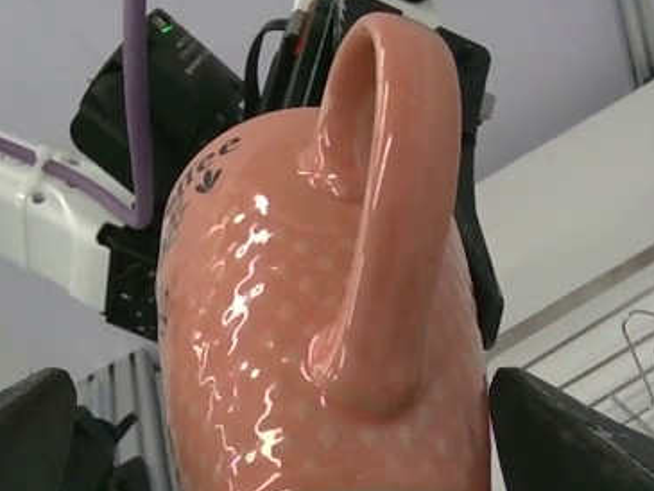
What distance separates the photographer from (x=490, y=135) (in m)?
0.91

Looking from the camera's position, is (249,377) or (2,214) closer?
(249,377)

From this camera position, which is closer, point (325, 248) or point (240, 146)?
point (325, 248)

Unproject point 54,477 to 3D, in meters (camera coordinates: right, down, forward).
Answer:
(-0.053, 0.045, 0.132)

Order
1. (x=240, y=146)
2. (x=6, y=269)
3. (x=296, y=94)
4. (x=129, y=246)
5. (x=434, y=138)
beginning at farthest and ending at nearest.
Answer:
(x=6, y=269), (x=129, y=246), (x=296, y=94), (x=240, y=146), (x=434, y=138)

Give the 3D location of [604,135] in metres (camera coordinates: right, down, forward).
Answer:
(0.314, -0.124, 0.815)

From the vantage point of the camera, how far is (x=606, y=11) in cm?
88.3

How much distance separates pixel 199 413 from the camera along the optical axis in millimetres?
112

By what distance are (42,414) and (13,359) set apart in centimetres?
41.4

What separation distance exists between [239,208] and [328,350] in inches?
1.43

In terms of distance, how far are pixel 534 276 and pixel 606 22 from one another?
404mm

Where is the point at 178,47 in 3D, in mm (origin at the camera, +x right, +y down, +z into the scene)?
(-61, -81, 290)

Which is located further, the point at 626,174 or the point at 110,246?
the point at 626,174

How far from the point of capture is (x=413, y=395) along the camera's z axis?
10.7 cm

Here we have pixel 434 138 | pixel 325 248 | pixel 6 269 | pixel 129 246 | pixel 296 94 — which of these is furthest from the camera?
pixel 6 269

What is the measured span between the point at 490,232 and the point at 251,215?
655mm

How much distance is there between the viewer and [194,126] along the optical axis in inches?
11.44

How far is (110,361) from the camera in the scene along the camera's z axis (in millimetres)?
875

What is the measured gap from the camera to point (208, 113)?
0.29m

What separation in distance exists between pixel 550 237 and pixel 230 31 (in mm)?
399

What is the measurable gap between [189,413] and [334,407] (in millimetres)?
26

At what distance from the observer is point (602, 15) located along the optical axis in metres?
0.88

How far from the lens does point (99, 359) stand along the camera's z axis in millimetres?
870
